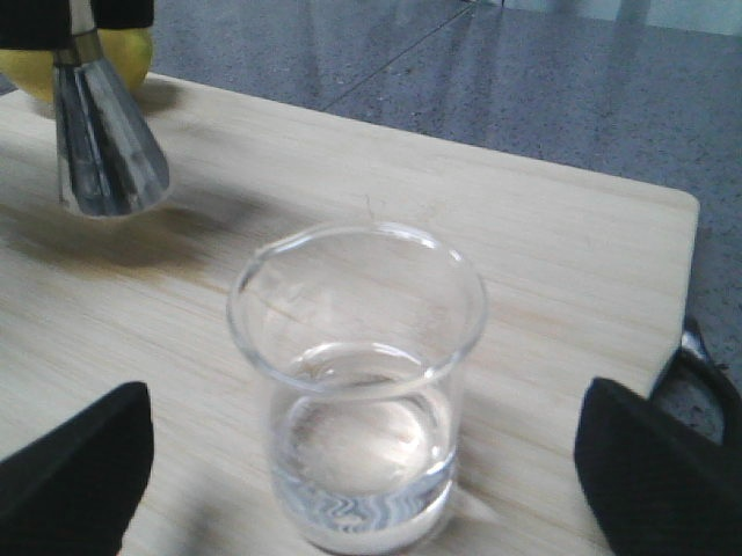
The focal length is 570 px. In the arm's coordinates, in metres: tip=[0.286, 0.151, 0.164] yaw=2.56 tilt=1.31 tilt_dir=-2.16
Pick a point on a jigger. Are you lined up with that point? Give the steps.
Jigger: at (114, 174)
Going straight down, the gripper lands at: (376, 503)
Error right in the image: about -0.088 m
Error up in the image: about 0.103 m
Image right, in the arm's axes = (cos(yaw), sin(yaw)) = (cos(2.56), sin(2.56)) = (-0.836, 0.549)
Image up, in the arm's axes = (-sin(yaw), cos(yaw)) = (-0.549, -0.836)
Move = error right * image right + error up * image up = -0.088 * (-0.836, 0.549) + 0.103 * (-0.549, -0.836) = (0.017, -0.134) m
Target = tip + move = (0.286, 0.151) + (0.017, -0.134) = (0.303, 0.017) m
Length of the move = sqrt(0.017^2 + (-0.134)^2) = 0.135 m
Lined up (within 0.02 m)? 0.135 >= 0.02, so no
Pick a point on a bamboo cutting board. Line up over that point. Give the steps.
Bamboo cutting board: at (581, 254)
Going straight down, the gripper lands at: (376, 503)
Error right in the image: about 0.080 m
Error up in the image: about 0.099 m
Image right, in the arm's axes = (cos(yaw), sin(yaw)) = (cos(2.56), sin(2.56)) = (-0.836, 0.549)
Image up, in the arm's axes = (-sin(yaw), cos(yaw)) = (-0.549, -0.836)
Move = error right * image right + error up * image up = 0.080 * (-0.836, 0.549) + 0.099 * (-0.549, -0.836) = (-0.121, -0.039) m
Target = tip + move = (0.286, 0.151) + (-0.121, -0.039) = (0.165, 0.112) m
Length of the move = sqrt((-0.121)^2 + (-0.039)^2) = 0.127 m
Lined up before the move (within 0.02 m)? 0.127 >= 0.02, so no
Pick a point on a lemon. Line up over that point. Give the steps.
Lemon: at (128, 46)
Going straight down, the gripper lands at: (376, 503)
Error right in the image: about -0.123 m
Error up in the image: about 0.230 m
Image right, in the arm's axes = (cos(yaw), sin(yaw)) = (cos(2.56), sin(2.56)) = (-0.836, 0.549)
Image up, in the arm's axes = (-sin(yaw), cos(yaw)) = (-0.549, -0.836)
Move = error right * image right + error up * image up = -0.123 * (-0.836, 0.549) + 0.230 * (-0.549, -0.836) = (-0.023, -0.260) m
Target = tip + move = (0.286, 0.151) + (-0.023, -0.260) = (0.263, -0.109) m
Length of the move = sqrt((-0.023)^2 + (-0.260)^2) = 0.261 m
Lined up before the move (within 0.02 m)? 0.261 >= 0.02, so no
